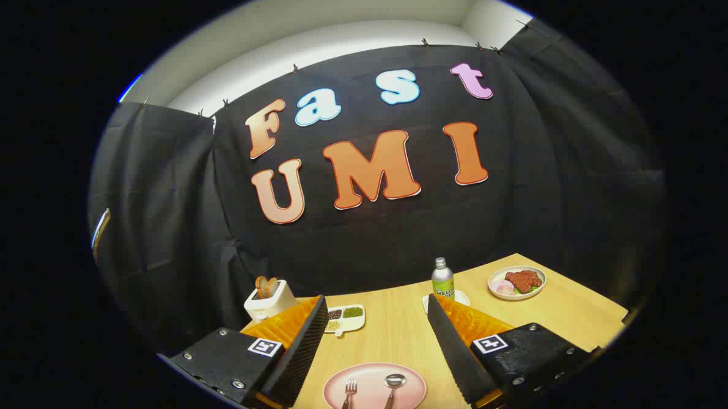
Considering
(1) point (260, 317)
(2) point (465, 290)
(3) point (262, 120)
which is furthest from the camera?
(3) point (262, 120)

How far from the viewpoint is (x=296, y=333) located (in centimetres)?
8.4

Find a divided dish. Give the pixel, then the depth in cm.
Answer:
[346, 316], 53.4 cm

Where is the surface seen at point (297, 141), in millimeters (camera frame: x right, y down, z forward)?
(-302, -326, 832)

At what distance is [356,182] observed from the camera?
0.80 m

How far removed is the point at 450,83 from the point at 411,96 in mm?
230

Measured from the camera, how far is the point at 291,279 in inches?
34.87

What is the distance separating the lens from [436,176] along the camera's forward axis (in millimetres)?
758

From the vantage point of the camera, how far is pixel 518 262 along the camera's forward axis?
561mm

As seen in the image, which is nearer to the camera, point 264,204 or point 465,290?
point 465,290

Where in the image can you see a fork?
[349,391]

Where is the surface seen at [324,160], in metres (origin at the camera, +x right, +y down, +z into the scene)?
(-0.166, -0.212, 0.817)

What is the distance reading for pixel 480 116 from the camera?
0.71 metres

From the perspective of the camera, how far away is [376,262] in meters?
0.81

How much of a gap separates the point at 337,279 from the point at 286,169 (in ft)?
2.00

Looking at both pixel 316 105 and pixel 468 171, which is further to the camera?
pixel 316 105

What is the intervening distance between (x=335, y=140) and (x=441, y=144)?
0.44 meters

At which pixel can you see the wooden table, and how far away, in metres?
(397, 336), 0.406 metres

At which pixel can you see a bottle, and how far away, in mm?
[442, 278], 448 mm

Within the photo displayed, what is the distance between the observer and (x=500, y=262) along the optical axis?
0.62 meters

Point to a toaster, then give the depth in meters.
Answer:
[271, 303], 0.449 meters

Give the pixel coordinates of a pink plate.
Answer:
[372, 385]

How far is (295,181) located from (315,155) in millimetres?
155
